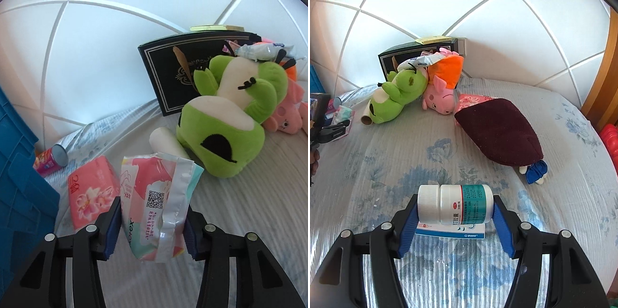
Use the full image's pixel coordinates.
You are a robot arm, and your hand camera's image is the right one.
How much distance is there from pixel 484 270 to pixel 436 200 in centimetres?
20.3

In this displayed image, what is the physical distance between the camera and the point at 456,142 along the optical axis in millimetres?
357

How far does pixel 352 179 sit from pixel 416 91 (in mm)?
290

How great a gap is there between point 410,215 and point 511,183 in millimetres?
247

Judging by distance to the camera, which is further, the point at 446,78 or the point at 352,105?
the point at 352,105

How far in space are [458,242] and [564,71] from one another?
0.76 metres

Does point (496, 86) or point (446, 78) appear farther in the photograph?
point (496, 86)

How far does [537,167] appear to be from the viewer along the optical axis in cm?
27.8

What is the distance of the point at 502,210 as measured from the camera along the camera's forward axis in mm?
93

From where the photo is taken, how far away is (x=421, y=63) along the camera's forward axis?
29.5 centimetres

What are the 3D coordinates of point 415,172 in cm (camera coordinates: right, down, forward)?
(-10.8, 4.1, 30.9)

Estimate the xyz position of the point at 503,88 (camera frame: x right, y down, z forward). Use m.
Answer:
(0.158, -0.261, 0.521)

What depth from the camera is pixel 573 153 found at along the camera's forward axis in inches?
13.52

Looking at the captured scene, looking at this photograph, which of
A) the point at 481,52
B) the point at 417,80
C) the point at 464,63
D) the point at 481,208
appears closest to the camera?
the point at 481,208

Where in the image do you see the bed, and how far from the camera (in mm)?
[412, 147], 349 mm

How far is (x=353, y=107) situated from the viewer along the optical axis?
0.47m

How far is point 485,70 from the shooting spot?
0.55 meters

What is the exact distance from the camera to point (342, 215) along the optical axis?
0.23m
